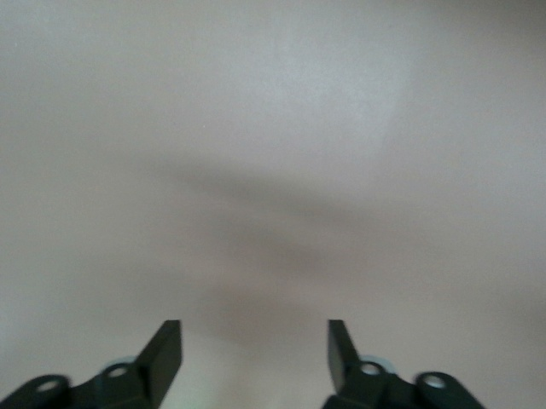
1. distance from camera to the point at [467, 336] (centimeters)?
Looks like 56.6 cm.
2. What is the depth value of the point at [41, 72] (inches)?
19.6 in, roughly.
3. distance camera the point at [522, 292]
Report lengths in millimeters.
About 541 mm from the camera.
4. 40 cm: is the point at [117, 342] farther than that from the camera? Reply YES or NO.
YES
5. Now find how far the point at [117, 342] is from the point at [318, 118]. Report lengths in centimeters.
approx 53.9 cm
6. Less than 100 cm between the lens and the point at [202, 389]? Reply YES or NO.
YES
